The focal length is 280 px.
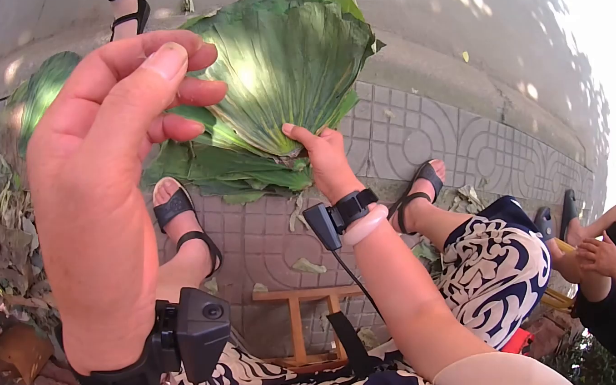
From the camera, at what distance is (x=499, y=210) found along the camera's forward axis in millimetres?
353

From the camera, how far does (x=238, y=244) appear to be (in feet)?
2.138

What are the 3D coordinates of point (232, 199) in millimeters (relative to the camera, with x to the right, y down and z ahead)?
(-174, 14, 626)

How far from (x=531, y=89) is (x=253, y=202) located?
1277 millimetres

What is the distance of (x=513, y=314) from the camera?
10.12 inches

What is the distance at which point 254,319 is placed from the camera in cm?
68.9

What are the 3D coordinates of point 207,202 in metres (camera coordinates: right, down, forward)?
(-0.231, 0.021, 0.616)

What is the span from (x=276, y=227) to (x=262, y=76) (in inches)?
14.89

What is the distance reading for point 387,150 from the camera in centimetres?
70.0

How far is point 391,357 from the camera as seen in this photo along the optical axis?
36.2 cm

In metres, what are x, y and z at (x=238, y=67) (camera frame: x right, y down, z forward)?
(-0.103, -0.197, 0.392)

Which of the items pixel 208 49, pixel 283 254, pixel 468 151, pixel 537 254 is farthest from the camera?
pixel 468 151

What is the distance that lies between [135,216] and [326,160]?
0.315 metres

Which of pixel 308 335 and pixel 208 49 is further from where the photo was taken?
pixel 308 335

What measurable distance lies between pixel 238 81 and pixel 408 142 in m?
0.490

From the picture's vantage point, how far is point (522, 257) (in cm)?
25.6

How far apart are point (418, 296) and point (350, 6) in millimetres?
403

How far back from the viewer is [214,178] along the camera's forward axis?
60.0 cm

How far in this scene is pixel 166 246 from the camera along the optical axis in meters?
0.600

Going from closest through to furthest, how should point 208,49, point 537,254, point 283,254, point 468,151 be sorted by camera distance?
point 208,49
point 537,254
point 283,254
point 468,151

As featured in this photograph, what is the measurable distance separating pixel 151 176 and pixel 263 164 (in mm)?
260

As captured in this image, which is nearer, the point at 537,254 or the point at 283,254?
the point at 537,254
